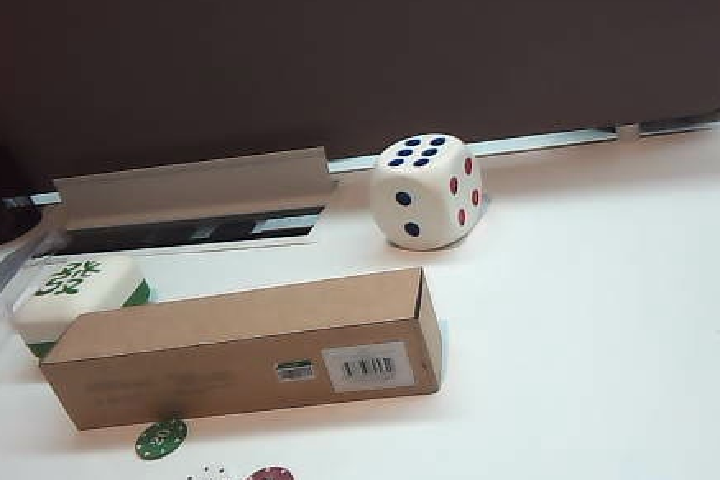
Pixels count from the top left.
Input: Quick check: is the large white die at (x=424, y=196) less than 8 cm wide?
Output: No
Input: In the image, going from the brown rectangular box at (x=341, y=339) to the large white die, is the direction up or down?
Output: Up
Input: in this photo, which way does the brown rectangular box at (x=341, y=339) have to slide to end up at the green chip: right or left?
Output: Left
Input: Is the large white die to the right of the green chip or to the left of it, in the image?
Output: Right
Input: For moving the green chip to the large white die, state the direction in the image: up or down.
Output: Up
